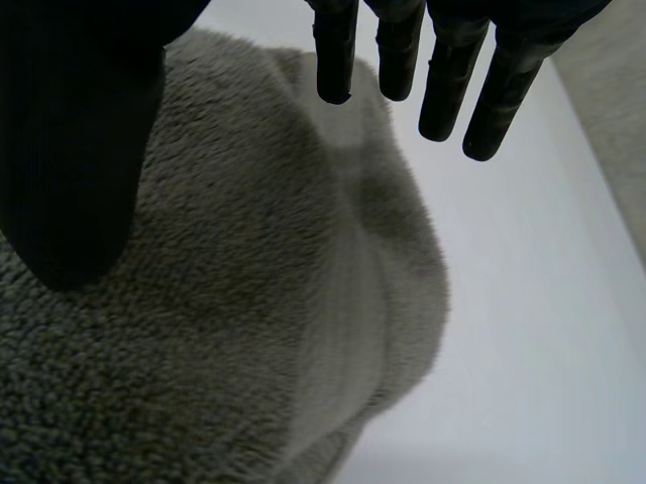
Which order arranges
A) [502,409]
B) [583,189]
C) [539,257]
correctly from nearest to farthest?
[502,409] < [539,257] < [583,189]

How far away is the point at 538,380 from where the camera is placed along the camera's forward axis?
326 mm

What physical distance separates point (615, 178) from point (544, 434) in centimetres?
49.8

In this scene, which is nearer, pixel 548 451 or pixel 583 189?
pixel 548 451

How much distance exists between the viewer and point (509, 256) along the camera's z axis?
0.374m

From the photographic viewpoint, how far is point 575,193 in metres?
0.531

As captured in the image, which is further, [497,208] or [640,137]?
[640,137]

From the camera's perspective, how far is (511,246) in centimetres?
38.3

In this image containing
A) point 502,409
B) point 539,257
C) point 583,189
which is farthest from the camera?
point 583,189

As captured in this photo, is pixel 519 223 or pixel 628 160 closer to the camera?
pixel 519 223

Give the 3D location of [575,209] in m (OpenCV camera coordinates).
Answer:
(0.330, -0.038, 0.507)

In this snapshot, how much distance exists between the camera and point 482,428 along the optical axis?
27.3 centimetres

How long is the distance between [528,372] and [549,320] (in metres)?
0.071

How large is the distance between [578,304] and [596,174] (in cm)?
31.4

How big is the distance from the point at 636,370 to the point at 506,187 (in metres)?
0.236

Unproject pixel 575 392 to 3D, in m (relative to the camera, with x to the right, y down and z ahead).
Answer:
(0.224, 0.135, 0.345)

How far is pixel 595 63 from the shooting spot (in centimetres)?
70.6

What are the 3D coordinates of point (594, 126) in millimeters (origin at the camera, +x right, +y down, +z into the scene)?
(471, -193, 675)

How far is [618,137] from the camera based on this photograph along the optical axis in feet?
2.091

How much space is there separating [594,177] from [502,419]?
1.589 feet

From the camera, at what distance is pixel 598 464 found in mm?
321

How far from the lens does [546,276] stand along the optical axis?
1.299 feet

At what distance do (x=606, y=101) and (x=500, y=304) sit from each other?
21.69 inches
